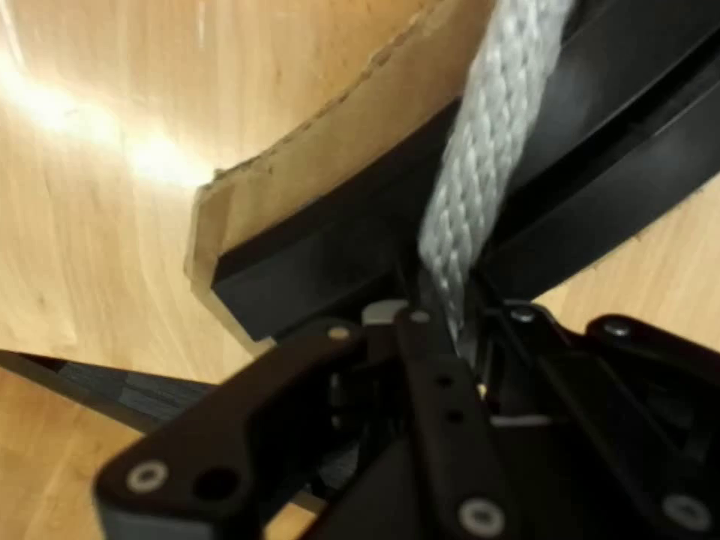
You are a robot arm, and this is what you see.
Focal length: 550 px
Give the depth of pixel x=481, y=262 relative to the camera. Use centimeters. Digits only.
16
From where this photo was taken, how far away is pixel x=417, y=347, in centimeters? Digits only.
11
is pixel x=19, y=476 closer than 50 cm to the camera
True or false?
False.
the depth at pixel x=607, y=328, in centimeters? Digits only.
12
